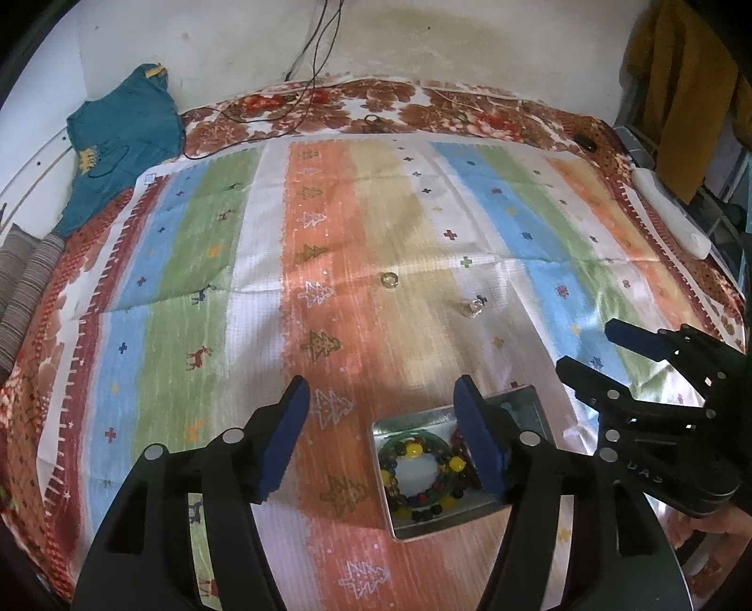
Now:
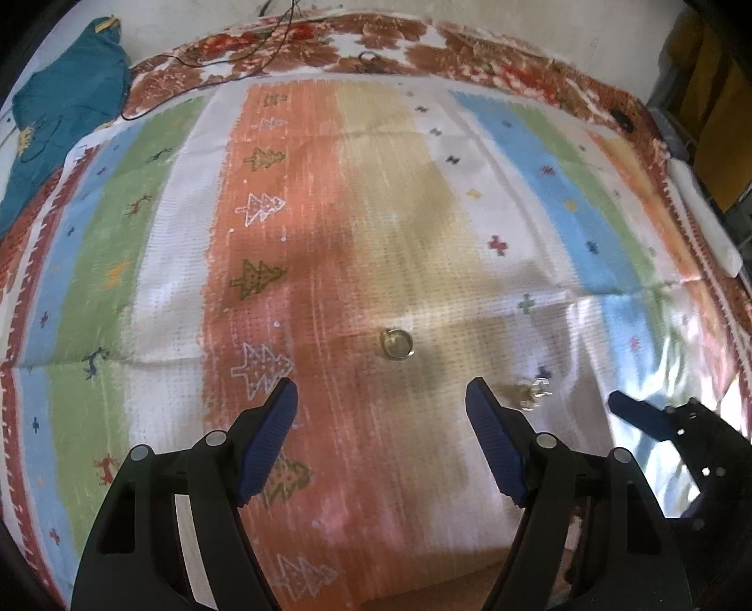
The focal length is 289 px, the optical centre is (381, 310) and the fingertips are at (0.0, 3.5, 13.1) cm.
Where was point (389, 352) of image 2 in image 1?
[385, 284]
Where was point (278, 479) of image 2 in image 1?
[322, 346]
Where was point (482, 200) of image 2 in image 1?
[443, 212]
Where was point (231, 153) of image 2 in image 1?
[287, 188]
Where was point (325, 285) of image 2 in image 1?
[351, 254]
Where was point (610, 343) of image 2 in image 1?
[534, 286]
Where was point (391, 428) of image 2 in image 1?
[387, 320]
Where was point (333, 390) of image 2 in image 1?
[355, 302]
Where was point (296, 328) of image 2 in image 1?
[335, 274]
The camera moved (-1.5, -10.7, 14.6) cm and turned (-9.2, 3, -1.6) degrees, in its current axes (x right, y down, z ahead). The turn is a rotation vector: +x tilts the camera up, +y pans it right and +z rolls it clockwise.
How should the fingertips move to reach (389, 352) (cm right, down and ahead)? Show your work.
Same point in image 1: (385, 284)
Lens distortion: small
Without the rotation = (385, 284) rotated by (9.2, -3, 1.6) degrees = (371, 236)
Shift in y = 236 - 352 = -116 px
Pixels from centre = 236 - 310 = -74 px
Depth = (focal length · move down - pixels from centre · move ahead) / shift = (289 · (-10.7) - (-74) · 14.6) / (-116) = (-3092.3 - (-1080.4)) / (-116) = -2011.9 / (-116) = 17.3 cm
Right of the camera = (x - centre x) · depth / focal length = (389 - 381) · 17.3 / 289 = 0.5 cm
Down from the camera = (y - centre y) · depth / focal length = (352 - 310) · 17.3 / 289 = 2.5 cm
From the fingertips = (right, down, depth) - fingertips = (0.5, 2.5, 17.3) - (0.0, 3.5, 13.1) = (0.5, -1.0, 4.2) cm
Would the fingertips close on that exact spot? no
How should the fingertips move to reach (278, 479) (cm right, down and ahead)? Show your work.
Same point in image 1: (322, 346)
Lens distortion: too large to triangulate
Estimated depth ≈ 13.5 cm
Right of the camera ≈ -5.7 cm
Down from the camera ≈ 9.5 cm
From the fingertips = (right, down, depth) - fingertips = (-5.7, 9.5, 13.5) - (0.0, 3.5, 13.1) = (-5.7, 6.0, 0.4) cm
Would the fingertips close on that exact spot? no
